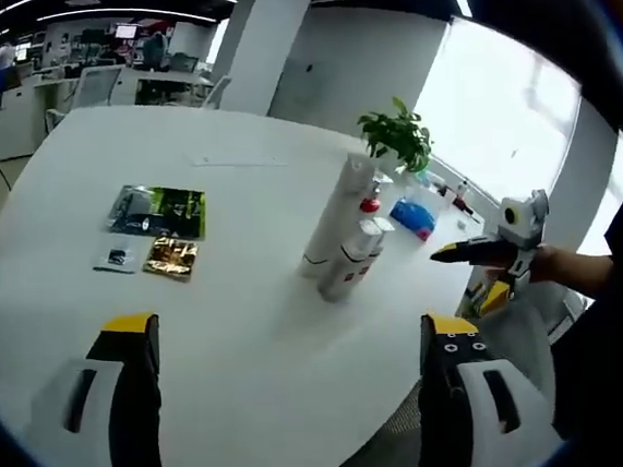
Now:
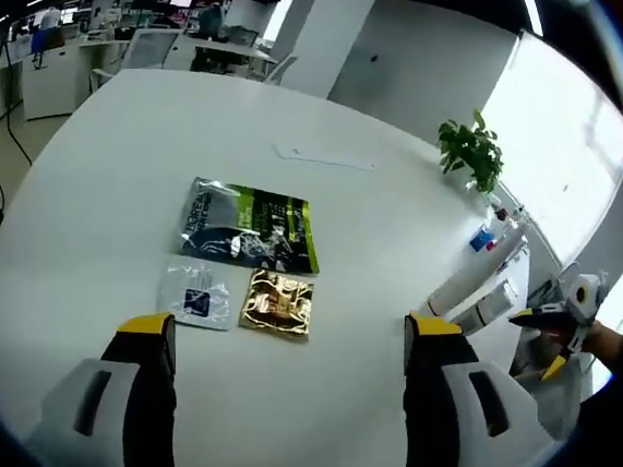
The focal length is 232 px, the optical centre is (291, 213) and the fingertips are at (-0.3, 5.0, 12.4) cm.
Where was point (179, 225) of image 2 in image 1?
[110, 215]
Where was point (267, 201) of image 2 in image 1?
[173, 195]
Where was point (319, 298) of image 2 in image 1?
[203, 253]
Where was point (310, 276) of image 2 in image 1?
[197, 239]
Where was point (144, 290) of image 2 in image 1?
[84, 254]
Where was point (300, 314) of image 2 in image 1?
[186, 262]
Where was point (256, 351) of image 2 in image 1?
[153, 286]
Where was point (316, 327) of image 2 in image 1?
[201, 271]
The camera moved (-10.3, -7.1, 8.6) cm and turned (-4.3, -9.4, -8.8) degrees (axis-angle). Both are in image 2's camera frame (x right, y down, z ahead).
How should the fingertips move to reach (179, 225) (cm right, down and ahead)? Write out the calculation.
Same point in image 1: (110, 215)
Lens distortion: too large to triangulate
Depth by eye ≈ 23.0 cm
Right of the camera ≈ -12.1 cm
Down from the camera ≈ 1.3 cm
Offset = (right, down, depth) - fingertips = (-12.1, 1.3, 23.0) - (-0.3, 5.0, 12.4) = (-11.8, -3.7, 10.6) cm
Between the fingers? no
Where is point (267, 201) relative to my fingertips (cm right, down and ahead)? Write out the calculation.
Same point in image 1: (173, 195)
Lens distortion: too large to triangulate
Depth by eye ≈ 30.5 cm
Right of the camera = (x - centre x) * depth / focal length = (267 - 291) * 30.5 / 232 = -3.2 cm
Down from the camera = (y - centre y) * depth / focal length = (201 - 213) * 30.5 / 232 = -1.6 cm
Offset = (right, down, depth) - fingertips = (-3.2, -1.6, 30.5) - (-0.3, 5.0, 12.4) = (-2.9, -6.6, 18.1) cm
Between the fingers? no
